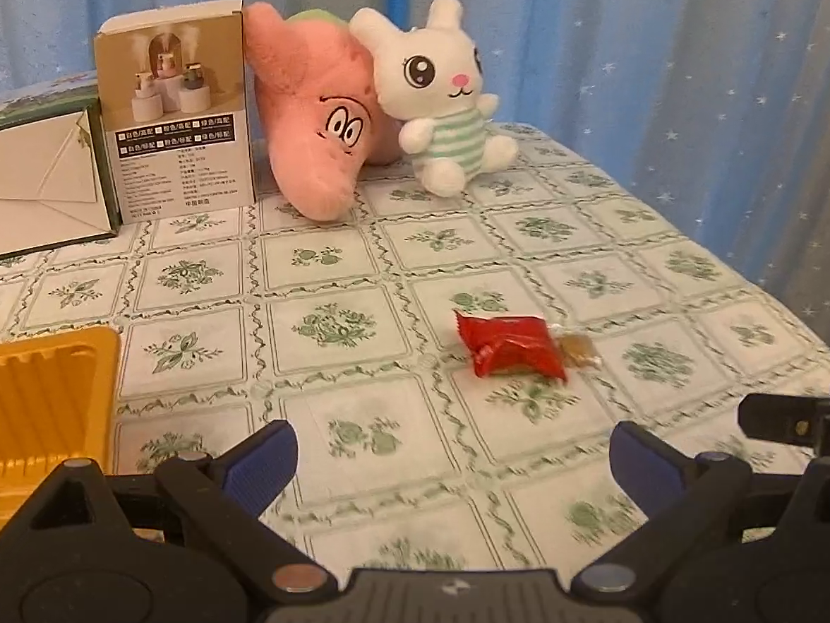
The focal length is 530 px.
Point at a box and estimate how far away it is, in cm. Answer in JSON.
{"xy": [171, 67], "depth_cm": 36.1}
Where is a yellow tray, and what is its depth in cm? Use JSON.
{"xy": [22, 399], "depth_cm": 20.4}
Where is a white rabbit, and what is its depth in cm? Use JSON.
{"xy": [426, 70], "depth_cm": 42.7}
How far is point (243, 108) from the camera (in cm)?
40.7
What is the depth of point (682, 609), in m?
0.051
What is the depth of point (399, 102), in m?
0.439
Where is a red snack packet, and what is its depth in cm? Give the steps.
Location: (501, 345)
Opposite edges: (465, 344), (558, 349)
Span in pixels = sqrt((558 - 465)^2 + (349 - 344)^2) = 93 px
Actual span: about 5.5 cm
Distance = focal length * actual span / span in pixels = 530 * 5.5 / 93 = 31.3 cm
